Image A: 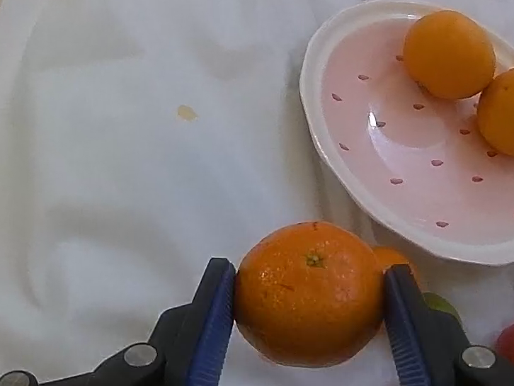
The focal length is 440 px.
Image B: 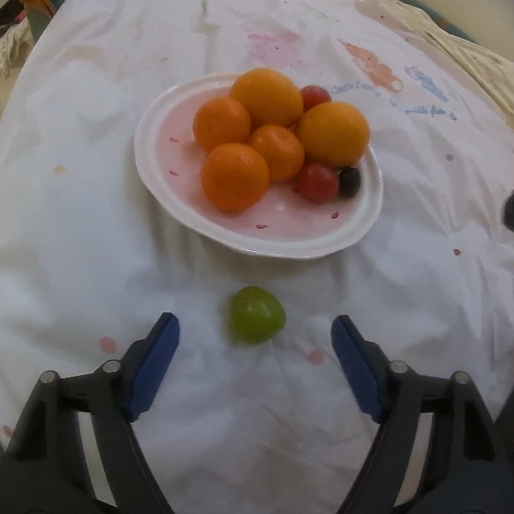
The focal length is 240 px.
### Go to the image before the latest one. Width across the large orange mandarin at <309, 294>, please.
roughly 4.1 centimetres

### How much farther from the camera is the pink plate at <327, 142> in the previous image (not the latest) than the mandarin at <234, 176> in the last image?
9.2 centimetres

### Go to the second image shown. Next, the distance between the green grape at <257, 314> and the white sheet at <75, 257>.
roughly 11.4 centimetres

